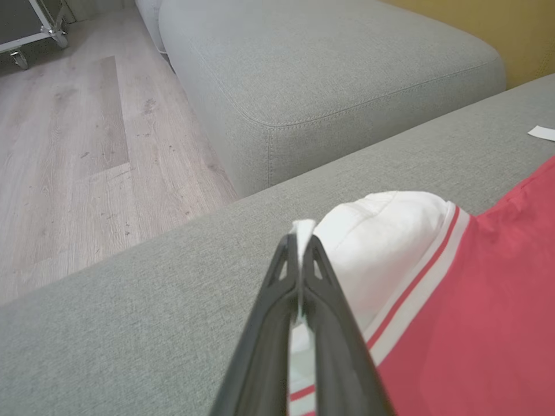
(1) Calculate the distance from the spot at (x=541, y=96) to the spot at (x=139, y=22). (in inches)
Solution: 105.6 in
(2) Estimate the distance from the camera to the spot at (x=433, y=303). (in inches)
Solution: 6.3 in
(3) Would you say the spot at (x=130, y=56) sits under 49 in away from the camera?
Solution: No
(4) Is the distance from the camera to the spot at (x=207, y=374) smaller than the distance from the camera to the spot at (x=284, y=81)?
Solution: Yes
